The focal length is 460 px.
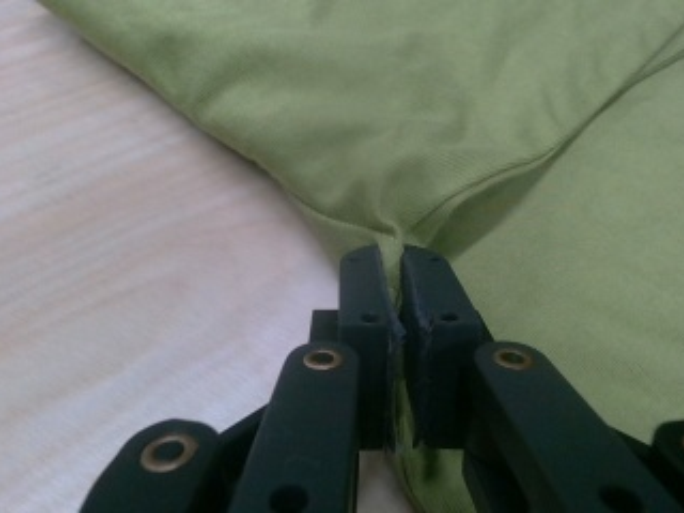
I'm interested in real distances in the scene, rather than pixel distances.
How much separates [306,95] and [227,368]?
71 mm

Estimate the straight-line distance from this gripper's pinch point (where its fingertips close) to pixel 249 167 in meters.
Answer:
0.050

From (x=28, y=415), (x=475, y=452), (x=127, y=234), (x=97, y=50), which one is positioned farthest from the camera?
(x=97, y=50)

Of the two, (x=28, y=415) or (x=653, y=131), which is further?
(x=653, y=131)

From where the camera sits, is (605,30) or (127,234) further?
(605,30)

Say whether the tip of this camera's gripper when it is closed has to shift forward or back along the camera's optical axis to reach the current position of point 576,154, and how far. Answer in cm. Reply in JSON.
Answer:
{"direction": "forward", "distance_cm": 2.1}

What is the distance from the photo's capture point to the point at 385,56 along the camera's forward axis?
0.140 m

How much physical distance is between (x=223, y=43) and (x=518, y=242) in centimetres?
9.0

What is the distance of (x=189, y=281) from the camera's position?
0.115 m

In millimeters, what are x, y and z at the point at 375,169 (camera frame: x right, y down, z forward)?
(8, -20, 108)

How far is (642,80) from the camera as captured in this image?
16.3cm

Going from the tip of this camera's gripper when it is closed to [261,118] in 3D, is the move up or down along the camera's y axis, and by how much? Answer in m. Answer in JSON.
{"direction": "up", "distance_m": 0.040}

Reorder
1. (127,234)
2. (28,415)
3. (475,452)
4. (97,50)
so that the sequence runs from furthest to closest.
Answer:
1. (97,50)
2. (127,234)
3. (28,415)
4. (475,452)

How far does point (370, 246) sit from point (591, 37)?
0.132m

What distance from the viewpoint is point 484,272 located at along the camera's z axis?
106 mm

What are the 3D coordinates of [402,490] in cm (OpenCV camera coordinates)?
(1.1, 4.1, 8.1)

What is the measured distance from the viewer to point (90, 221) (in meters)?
0.121

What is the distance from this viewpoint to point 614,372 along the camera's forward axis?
0.364 ft

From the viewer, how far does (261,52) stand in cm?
12.1

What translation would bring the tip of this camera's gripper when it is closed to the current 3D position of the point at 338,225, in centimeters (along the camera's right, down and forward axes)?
(-1.1, -1.3, -0.8)

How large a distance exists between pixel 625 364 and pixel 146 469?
0.109m

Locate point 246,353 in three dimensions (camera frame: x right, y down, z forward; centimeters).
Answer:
(-2.2, 2.3, 10.8)

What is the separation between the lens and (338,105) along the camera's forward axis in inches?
4.70

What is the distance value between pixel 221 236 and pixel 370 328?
0.202 ft

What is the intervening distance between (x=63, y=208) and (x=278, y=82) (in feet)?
0.217

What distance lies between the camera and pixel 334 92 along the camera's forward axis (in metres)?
0.122

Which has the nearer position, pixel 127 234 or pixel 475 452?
pixel 475 452
